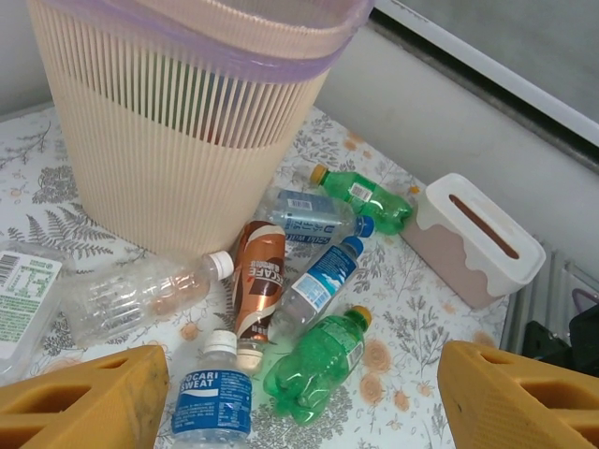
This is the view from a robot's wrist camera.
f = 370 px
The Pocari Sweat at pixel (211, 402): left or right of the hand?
Left
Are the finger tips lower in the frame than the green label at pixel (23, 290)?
Yes
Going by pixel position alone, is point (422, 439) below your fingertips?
Yes
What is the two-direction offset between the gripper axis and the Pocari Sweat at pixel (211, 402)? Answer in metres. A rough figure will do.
0.07 m to the left and 0.18 m down
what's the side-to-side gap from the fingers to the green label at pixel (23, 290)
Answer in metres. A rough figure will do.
0.24 m to the left
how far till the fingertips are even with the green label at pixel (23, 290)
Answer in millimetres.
192 mm
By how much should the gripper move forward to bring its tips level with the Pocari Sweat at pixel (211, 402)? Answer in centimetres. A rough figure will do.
13 cm
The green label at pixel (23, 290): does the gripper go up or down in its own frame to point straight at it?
Down
